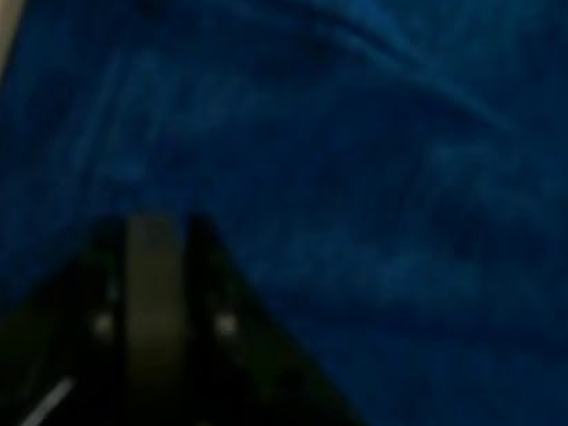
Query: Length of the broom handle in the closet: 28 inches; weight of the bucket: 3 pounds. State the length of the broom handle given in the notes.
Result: 28 inches
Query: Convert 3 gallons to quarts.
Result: 12 quarts
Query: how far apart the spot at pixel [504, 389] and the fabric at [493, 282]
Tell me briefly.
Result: ~22 millimetres
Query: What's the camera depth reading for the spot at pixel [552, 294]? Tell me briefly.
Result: 152 millimetres or so.
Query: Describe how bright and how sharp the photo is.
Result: dim and blurry
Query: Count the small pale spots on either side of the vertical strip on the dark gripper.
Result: two
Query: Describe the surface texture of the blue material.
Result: soft and slightly wrinkled
